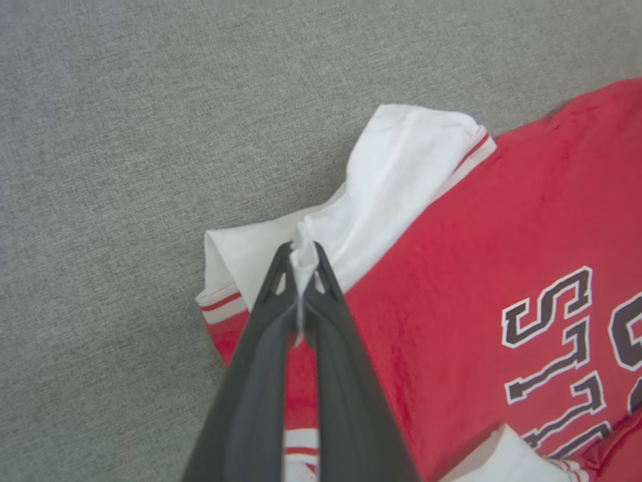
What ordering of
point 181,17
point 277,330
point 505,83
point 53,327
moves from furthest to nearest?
point 505,83
point 181,17
point 53,327
point 277,330

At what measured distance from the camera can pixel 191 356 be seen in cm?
15.1

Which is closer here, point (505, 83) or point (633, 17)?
point (505, 83)

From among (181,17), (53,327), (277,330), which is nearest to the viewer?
(277,330)

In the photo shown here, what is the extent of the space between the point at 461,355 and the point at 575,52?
0.708 ft

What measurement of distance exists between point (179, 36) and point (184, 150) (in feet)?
0.22

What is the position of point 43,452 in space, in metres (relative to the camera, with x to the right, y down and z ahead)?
(-0.125, 0.097, 0.133)

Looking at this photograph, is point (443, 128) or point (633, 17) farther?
point (633, 17)

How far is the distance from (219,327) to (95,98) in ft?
0.43

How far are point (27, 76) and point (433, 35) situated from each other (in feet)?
0.75

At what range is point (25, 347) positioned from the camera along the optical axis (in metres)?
0.13

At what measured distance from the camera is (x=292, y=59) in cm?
17.7

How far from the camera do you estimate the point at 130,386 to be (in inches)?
5.65

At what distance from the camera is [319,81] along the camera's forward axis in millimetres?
178

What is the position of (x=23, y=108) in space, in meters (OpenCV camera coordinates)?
(-0.148, -0.066, 0.143)

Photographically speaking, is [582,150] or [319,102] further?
[582,150]

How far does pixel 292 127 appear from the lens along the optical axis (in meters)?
0.17

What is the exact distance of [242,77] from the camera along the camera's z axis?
0.555 ft

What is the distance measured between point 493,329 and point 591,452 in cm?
10.4

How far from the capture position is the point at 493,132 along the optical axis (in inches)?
7.82

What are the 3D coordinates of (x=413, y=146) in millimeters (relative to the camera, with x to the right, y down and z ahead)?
(40, -41, 144)

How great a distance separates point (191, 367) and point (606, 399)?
0.799 ft

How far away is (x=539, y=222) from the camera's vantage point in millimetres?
198
